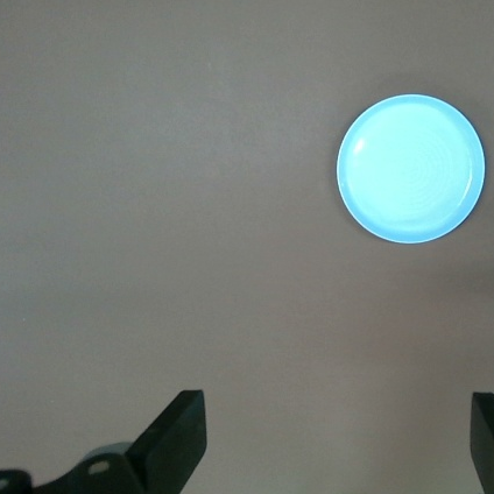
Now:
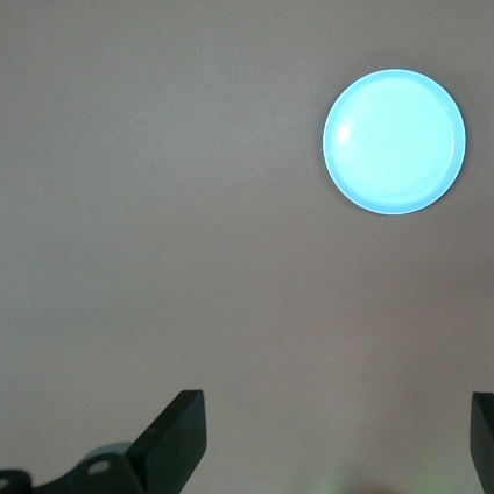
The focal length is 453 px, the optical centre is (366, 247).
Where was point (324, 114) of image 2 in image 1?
[339, 137]
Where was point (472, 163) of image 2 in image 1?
[489, 193]
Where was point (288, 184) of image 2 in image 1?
[299, 207]
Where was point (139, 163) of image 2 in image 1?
[145, 180]
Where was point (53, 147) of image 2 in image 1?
[56, 160]
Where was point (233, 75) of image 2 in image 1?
[246, 93]
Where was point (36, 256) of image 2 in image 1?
[35, 272]
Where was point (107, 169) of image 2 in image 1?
[112, 185]
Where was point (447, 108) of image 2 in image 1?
[467, 137]
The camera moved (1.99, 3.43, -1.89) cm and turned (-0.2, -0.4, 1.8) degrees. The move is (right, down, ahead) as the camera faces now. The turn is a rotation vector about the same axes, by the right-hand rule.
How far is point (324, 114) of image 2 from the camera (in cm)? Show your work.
Same point in image 1: (339, 137)
Lens distortion: small
With the camera's turn undone = (339, 137) rotated by (0.2, 0.4, -1.8) degrees = (339, 136)
Parallax in y = 136 − 114 = 22 px
Pixels from centre = 136 − 247 = -111 px
Depth = (focal length × move down − pixels from centre × move ahead) ÷ parallax = (453 × 3.43 − (-111) × (-1.89)) ÷ 22 = (1553.79 − 209.79) ÷ 22 = 1344 ÷ 22 = 61.1 cm
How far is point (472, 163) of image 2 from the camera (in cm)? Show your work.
Same point in image 1: (489, 193)
Lens distortion: small
With the camera's turn undone = (489, 193) rotated by (0.2, 0.4, -1.8) degrees = (491, 187)
Parallax in y = 187 − 163 = 24 px
Pixels from centre = 187 − 247 = -60 px
Depth = (focal length × move down − pixels from centre × move ahead) ÷ parallax = (453 × 3.43 − (-60) × (-1.89)) ÷ 24 = (1553.79 − 113.4) ÷ 24 = 1440.39 ÷ 24 = 60.0 cm
